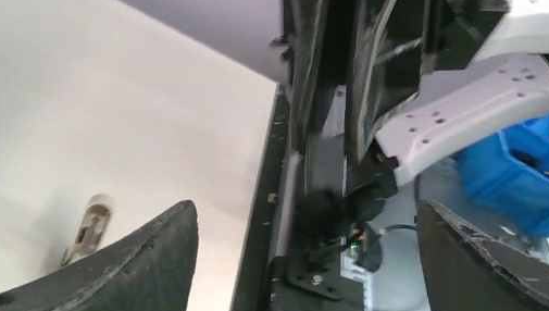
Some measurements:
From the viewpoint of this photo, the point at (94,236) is forty centimetres away.
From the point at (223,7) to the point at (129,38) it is sixteen centimetres.
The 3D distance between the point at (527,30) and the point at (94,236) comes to thirty-eight centimetres.
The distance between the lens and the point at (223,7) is seventy-four centimetres.
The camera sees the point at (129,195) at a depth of forty-nine centimetres.
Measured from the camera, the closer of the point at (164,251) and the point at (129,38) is the point at (164,251).
